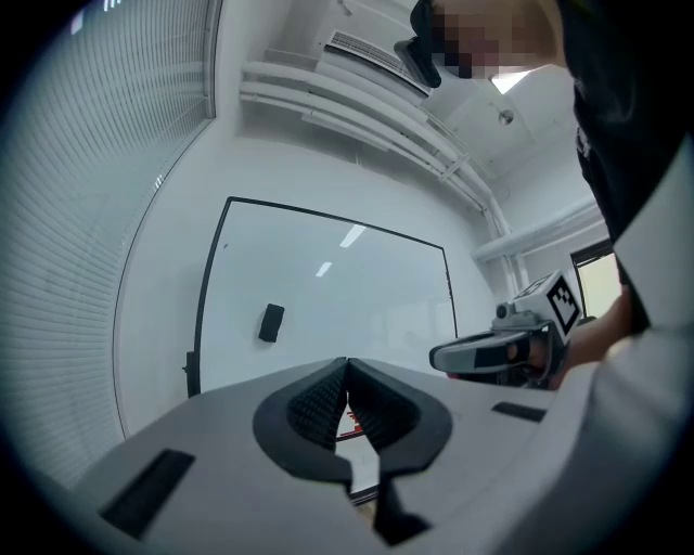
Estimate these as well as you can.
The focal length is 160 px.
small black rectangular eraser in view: yes
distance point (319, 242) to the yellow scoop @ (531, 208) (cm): not in this picture
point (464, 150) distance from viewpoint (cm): 142.1
